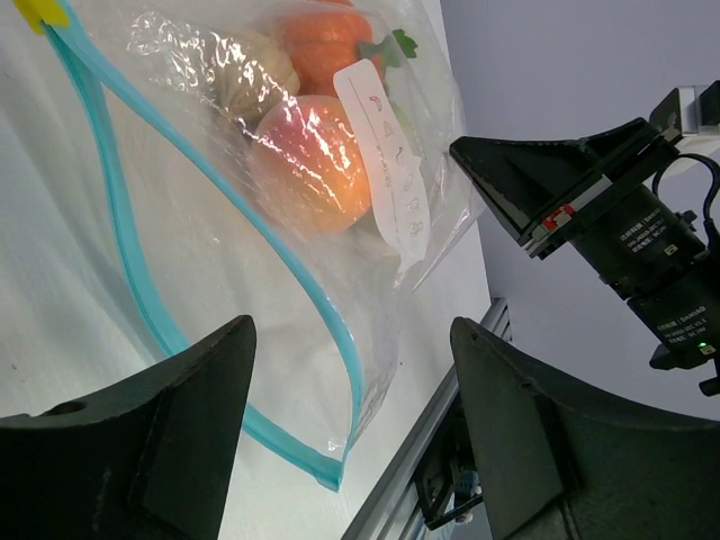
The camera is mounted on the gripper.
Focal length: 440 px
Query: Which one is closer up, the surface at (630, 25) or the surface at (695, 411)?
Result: surface at (630, 25)
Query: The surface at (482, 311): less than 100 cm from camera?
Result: yes
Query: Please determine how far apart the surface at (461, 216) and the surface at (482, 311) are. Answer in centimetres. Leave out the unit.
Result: 34.0
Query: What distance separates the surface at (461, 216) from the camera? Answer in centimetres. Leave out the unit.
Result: 32.3
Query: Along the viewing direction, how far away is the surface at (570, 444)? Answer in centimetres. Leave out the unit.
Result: 6.9
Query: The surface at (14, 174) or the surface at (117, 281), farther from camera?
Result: surface at (117, 281)
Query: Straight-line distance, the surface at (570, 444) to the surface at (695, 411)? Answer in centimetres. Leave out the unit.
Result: 78.5
